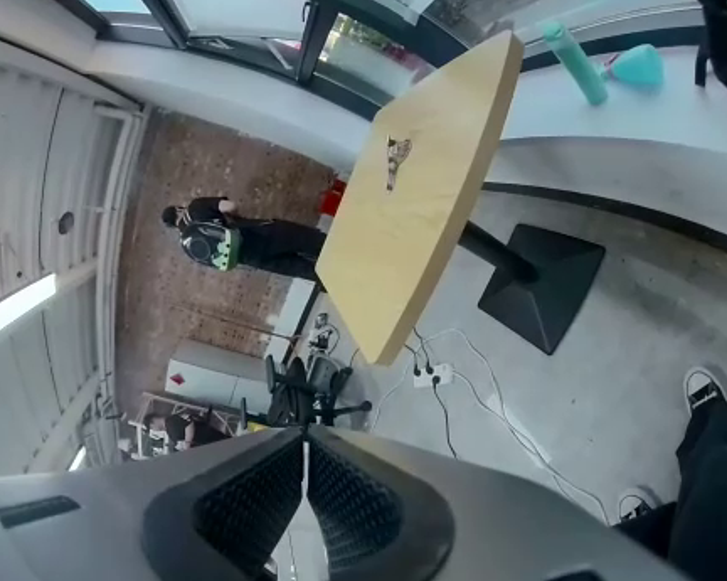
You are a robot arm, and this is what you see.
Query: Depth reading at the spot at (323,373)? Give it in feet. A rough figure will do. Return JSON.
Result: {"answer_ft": 7}
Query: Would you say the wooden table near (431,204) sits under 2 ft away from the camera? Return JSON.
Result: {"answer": true}
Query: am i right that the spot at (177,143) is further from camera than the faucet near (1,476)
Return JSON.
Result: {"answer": null}
